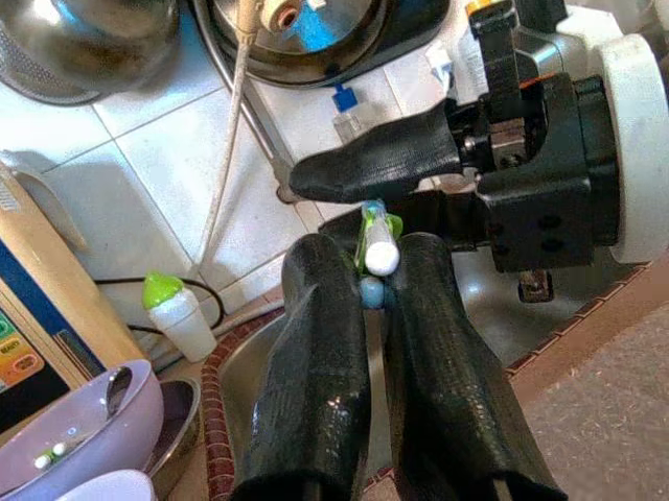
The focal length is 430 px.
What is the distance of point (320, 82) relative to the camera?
580mm

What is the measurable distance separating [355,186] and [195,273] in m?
0.469

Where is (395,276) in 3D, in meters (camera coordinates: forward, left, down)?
(0.087, -0.012, 0.005)

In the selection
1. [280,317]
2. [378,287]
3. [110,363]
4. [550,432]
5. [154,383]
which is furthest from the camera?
[280,317]

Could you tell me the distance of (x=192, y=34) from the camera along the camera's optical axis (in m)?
0.540

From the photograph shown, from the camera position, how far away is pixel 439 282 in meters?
0.081

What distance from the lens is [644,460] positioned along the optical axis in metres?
0.163

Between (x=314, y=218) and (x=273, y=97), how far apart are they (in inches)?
7.04

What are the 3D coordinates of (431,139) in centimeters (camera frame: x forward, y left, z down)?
(13.4, -3.0, -3.5)

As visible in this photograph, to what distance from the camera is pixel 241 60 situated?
0.442 m

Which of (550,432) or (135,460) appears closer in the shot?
(550,432)

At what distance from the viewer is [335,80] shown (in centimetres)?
58.5

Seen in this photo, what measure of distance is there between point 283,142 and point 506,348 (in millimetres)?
399

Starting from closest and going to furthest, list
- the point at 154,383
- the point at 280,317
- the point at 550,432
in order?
the point at 550,432, the point at 154,383, the point at 280,317

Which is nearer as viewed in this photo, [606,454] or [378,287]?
[378,287]

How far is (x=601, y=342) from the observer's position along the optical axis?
0.741 feet

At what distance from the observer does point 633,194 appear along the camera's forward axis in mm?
104

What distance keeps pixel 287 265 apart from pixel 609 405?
17.6 centimetres

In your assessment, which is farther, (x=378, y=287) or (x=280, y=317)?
(x=280, y=317)

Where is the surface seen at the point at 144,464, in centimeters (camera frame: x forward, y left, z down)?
(30.3, 13.8, 15.5)

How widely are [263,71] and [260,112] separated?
0.174 ft

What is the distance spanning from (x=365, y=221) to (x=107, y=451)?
27.1cm

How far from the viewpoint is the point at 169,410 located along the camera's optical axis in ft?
1.153
